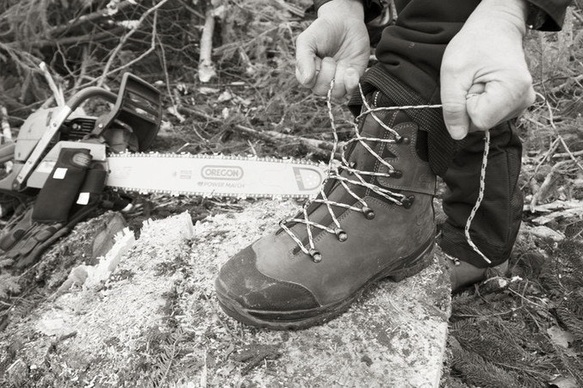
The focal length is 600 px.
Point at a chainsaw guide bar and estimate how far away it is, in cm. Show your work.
Pixel: (214, 175)
Endpoints: (109, 171), (323, 178)
Size in pixels = √((323 - 109)² + (178 - 171)²) = 214 px
Real size ≈ 38.7 cm
Depth = focal length · real size / size in pixels = 600 · 38.7 / 214 = 108.5 cm
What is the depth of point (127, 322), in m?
0.714
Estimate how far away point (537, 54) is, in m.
1.004
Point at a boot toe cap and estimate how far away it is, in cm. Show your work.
Pixel: (259, 289)
Endpoints: (218, 275), (317, 307)
Size in pixels = √((317 - 218)² + (307 - 275)²) = 104 px
Real size ≈ 11.9 cm
Depth = focal length · real size / size in pixels = 600 · 11.9 / 104 = 68.7 cm
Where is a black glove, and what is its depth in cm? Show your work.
Pixel: (56, 206)
Endpoints: (13, 257), (92, 163)
Size in pixels = √((92 - 13)² + (257 - 163)²) = 123 px
Real size ≈ 21.6 cm
Depth = focal length · real size / size in pixels = 600 · 21.6 / 123 = 105.4 cm
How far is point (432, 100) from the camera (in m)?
0.657
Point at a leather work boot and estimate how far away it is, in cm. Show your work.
Pixel: (341, 232)
Endpoints: (250, 323), (424, 143)
Size in pixels = √((424 - 250)² + (323 - 143)²) = 250 px
Real size ≈ 29.4 cm
Depth = focal length · real size / size in pixels = 600 · 29.4 / 250 = 70.6 cm
